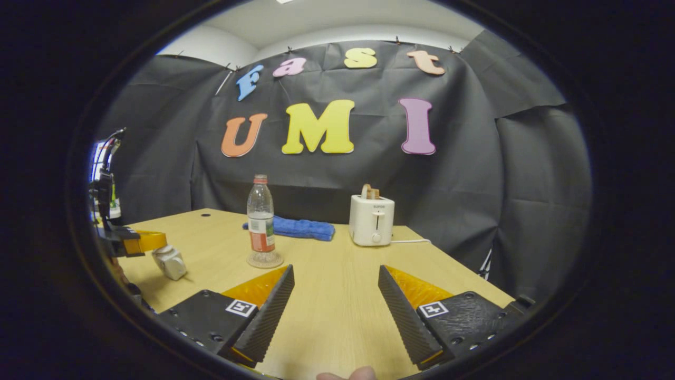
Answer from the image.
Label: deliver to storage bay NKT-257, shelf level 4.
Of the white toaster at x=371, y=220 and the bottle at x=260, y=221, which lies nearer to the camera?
the bottle
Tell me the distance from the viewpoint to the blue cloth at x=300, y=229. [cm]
57.9 cm
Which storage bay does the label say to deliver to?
The label says to deliver to storage bay NKT-257.
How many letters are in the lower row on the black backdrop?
There are three letters in the lower row.
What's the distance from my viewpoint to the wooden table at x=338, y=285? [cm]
29.4 cm
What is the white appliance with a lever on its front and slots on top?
A toaster.
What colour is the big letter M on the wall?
The letter M is yellow.
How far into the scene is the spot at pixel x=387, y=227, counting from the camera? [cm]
49.2 cm
